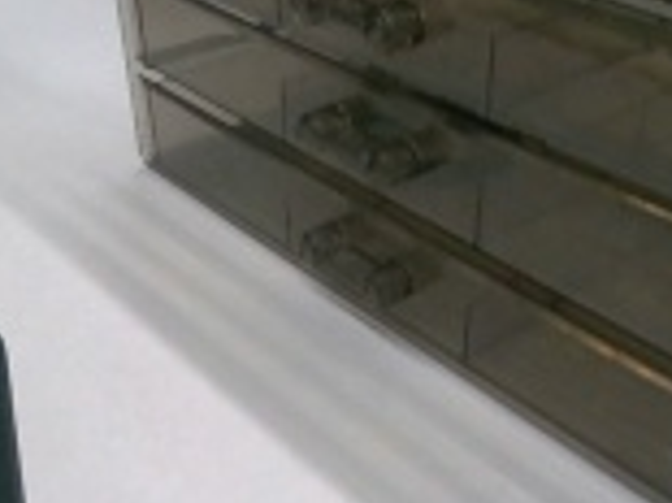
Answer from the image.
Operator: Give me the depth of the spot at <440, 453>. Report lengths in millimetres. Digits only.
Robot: 217
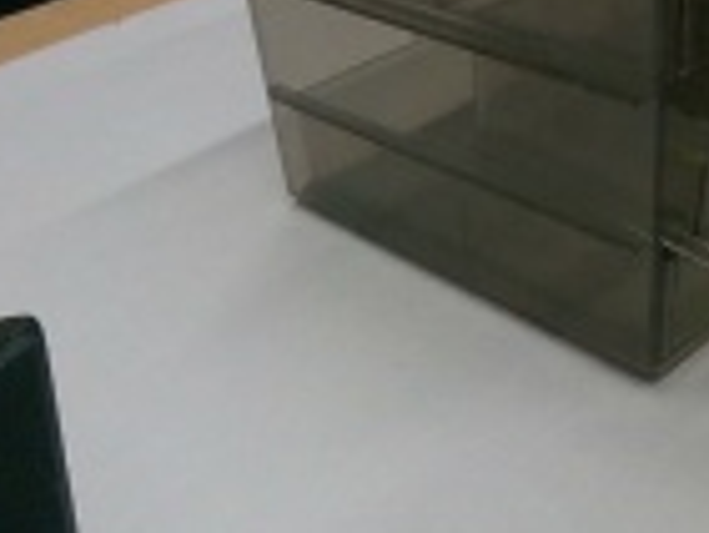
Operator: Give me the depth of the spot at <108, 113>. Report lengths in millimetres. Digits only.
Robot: 408
